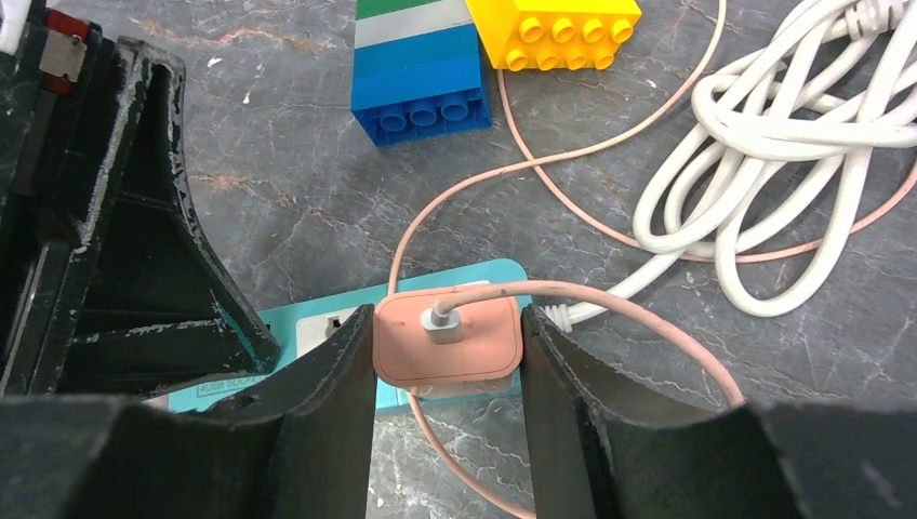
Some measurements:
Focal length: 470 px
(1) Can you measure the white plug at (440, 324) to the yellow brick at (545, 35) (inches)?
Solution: Close to 5.7 in.
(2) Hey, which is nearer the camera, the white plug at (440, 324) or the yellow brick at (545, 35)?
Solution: The white plug, by the look of it.
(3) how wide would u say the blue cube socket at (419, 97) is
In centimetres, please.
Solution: About 6.5 cm, judging by the image.
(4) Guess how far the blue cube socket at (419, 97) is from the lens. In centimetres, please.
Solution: 21.7 cm.
